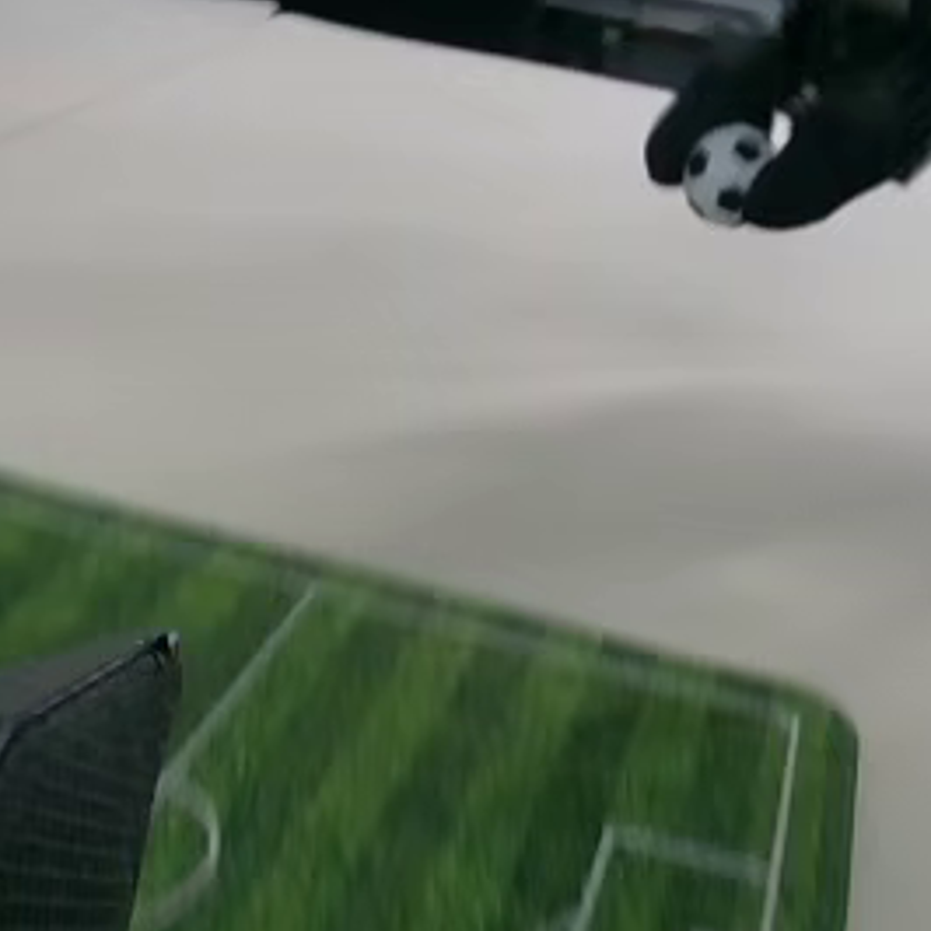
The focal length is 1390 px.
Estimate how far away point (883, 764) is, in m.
0.283
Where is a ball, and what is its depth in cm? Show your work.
Position in the image: (729, 159)
Edge pixels: (703, 214), (741, 128)
Apparent size = √((741 − 703)² + (214 − 128)²) = 94 px
True size ≈ 2.5 cm
Distance = focal length × true size ÷ apparent size = 1390 × 2.5 ÷ 94 = 37.0 cm
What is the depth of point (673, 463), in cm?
38.7
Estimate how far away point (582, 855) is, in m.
0.240
